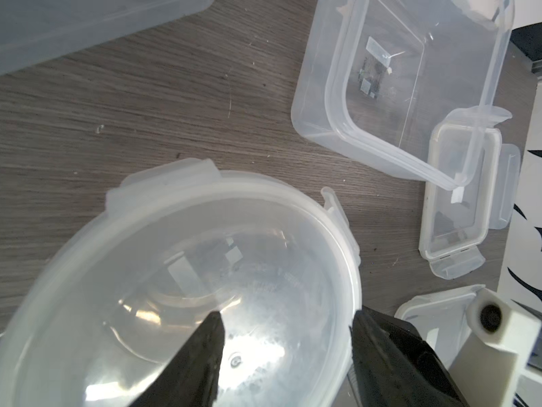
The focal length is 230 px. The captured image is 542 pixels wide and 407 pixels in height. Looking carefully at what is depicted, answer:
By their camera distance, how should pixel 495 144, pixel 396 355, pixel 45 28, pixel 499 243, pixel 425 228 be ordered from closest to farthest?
pixel 396 355 → pixel 45 28 → pixel 425 228 → pixel 495 144 → pixel 499 243

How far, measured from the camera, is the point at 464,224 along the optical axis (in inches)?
13.15

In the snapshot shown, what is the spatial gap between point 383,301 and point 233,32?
12.10 inches

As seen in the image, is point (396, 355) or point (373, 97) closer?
point (396, 355)

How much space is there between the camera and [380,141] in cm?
14.7

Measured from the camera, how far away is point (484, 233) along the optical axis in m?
0.349

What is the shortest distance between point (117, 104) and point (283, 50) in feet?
0.409

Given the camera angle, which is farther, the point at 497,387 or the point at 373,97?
the point at 373,97

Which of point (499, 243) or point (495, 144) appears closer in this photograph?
point (495, 144)

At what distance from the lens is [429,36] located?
0.247 meters

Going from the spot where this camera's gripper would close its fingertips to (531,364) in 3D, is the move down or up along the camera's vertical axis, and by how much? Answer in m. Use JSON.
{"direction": "down", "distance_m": 0.046}

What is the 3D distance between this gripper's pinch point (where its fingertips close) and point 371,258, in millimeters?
198

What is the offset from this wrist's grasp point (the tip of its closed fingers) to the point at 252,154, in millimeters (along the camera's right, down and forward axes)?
(-19, -85, 85)

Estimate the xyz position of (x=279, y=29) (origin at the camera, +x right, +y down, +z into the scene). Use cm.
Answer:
(0.7, -12.8, 17.5)

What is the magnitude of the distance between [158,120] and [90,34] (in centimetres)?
5.2

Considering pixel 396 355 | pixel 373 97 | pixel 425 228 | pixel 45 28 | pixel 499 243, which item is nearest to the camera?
pixel 396 355

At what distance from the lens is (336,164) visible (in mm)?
218

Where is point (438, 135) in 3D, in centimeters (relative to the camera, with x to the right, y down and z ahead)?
(20.8, -7.9, 26.9)

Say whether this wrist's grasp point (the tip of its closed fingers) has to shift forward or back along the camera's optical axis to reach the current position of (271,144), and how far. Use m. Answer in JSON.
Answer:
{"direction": "forward", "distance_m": 0.090}

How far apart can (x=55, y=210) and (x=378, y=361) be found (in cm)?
17.7

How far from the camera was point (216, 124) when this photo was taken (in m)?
0.167

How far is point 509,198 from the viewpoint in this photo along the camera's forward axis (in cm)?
36.8

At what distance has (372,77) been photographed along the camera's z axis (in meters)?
0.222

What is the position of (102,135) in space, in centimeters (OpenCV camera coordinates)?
(-10.1, -3.9, 14.0)

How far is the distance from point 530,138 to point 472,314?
1.670 feet

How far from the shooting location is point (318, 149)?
0.679 feet
